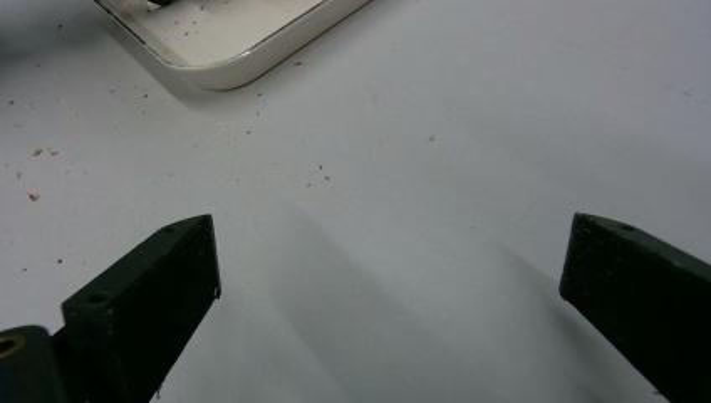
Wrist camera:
Taking depth into account, what's the distance between the surface at (202, 279) and the surface at (347, 89)? Use mm. It comes to 109 mm.
What distance separates the surface at (202, 279) from the camera? Use mm. 83 mm, roughly.
Which is nearer in depth, the surface at (601, 212) or the surface at (626, 19)? That's the surface at (601, 212).
Out of the surface at (275, 205) and the surface at (358, 61), which one is the farther away? The surface at (358, 61) is further.
Work out how far the surface at (601, 212) is from the surface at (358, 61). Use mm. About 118 mm, straight-line.
